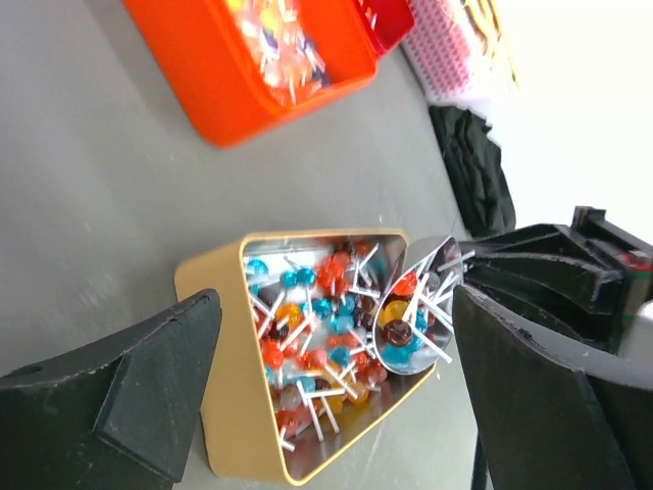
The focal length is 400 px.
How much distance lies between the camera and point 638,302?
0.19 m

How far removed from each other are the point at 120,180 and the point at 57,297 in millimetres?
64

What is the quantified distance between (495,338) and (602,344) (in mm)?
131

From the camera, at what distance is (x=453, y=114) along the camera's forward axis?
26.82 inches

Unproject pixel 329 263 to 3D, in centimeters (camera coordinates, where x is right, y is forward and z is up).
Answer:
(-0.2, 30.6, -1.4)

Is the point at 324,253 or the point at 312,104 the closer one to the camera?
the point at 312,104

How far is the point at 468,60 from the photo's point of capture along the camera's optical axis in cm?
58.6

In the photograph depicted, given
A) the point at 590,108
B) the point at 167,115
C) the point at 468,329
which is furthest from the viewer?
the point at 590,108

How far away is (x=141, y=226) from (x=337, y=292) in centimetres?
15.0

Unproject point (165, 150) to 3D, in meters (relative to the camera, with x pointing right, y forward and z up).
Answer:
(-0.093, 0.221, 0.053)

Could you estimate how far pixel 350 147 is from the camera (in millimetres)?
405

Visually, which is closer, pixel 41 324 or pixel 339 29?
pixel 41 324

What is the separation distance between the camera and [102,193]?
0.19 metres

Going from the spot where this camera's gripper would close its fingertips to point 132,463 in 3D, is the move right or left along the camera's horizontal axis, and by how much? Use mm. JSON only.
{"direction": "left", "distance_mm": 45}

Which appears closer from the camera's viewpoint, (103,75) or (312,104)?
(103,75)

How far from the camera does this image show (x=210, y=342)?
0.455 feet

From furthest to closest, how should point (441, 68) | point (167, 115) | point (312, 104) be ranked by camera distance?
point (441, 68), point (312, 104), point (167, 115)

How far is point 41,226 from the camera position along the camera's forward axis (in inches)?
6.38

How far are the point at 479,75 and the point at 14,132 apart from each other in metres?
0.60

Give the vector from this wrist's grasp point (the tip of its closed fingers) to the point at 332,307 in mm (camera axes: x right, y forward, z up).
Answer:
(-1, 145, -27)

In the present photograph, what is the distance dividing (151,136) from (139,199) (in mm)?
39

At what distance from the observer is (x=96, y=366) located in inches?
3.02

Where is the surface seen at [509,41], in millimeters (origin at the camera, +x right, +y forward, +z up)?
(344, 764, 395)

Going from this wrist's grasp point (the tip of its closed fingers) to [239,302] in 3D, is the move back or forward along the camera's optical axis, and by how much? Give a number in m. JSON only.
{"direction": "forward", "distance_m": 0.029}

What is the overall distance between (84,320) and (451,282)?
20.9 centimetres

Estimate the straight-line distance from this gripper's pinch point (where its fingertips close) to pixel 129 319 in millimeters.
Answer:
101

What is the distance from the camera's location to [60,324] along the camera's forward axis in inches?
6.27
